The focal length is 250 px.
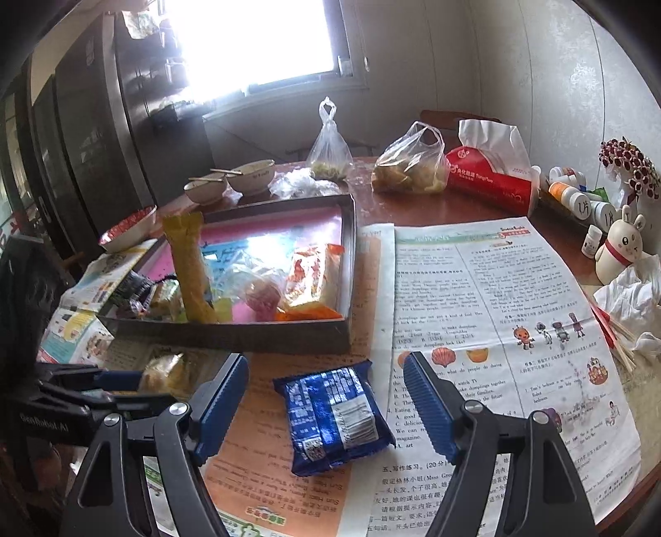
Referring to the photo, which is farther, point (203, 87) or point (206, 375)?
point (203, 87)

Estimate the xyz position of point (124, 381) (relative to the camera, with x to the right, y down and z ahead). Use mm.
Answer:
(-178, 81, 158)

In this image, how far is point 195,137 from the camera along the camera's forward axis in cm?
103.8

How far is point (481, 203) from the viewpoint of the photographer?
1.198 feet

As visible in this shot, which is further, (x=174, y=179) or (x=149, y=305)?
(x=174, y=179)

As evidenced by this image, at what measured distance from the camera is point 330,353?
7.69 inches

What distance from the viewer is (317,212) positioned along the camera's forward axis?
0.35 meters

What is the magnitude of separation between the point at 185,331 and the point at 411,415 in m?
0.19

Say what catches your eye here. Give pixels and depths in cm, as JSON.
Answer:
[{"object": "blue packet", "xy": [335, 417], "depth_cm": 13.4}]

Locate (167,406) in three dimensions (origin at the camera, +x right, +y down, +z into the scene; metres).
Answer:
(-0.104, 0.076, 0.127)

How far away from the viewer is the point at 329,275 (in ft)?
0.71

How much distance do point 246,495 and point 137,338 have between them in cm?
20.6

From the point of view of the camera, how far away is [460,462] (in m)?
0.05

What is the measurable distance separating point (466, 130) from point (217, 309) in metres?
0.49

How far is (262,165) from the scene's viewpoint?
21.44 inches

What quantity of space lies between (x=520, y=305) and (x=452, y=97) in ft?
4.35

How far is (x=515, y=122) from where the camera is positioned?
684 millimetres

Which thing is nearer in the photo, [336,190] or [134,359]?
[134,359]
